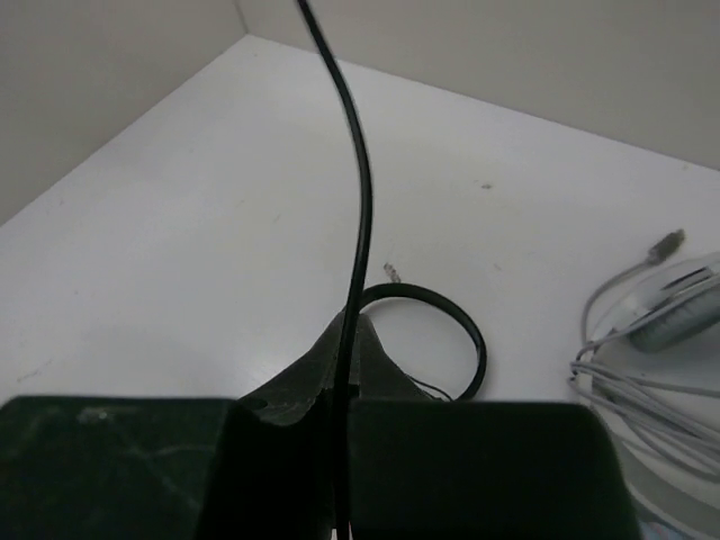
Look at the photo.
Query: What depth would a depth sensor at the camera report for the surface at column 185, row 285? A rough figure will do.
Result: I'd say 526 mm.
Query: Compute the depth difference, the surface at column 59, row 47 minus the surface at column 577, row 313. A rough figure will do.
Result: 163 mm.
Query: Report the depth value at the surface at column 699, row 395. A rough figure will do.
Result: About 378 mm.
Query: What depth does the camera see the surface at column 177, row 304 at? A rough figure will do.
Result: The surface at column 177, row 304 sits about 512 mm away.
Query: Guess how far the surface at column 80, row 271 is from the lens. A rough figure will do.
Result: Roughly 563 mm from the viewpoint.
Query: I want to know how far the surface at column 159, row 313 is from the camera. A rough figure will do.
Result: Depth: 510 mm.
